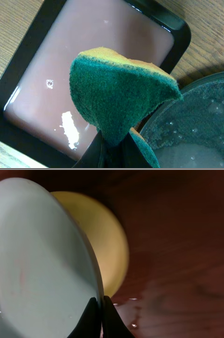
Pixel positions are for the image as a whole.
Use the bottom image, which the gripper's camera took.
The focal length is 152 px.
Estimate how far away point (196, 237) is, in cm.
22.7
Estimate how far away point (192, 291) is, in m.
0.242
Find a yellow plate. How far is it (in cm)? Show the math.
Pixel: (108, 249)
Edges: (77, 193), (123, 279)
Size in the image = √((123 − 77)² + (279 − 193)²) = 98 px
Actual size ≈ 14.2 cm
Distance = focal length × actual size / size in the image = 152 × 14.2 / 98 = 22.0 cm
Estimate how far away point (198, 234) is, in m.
0.226
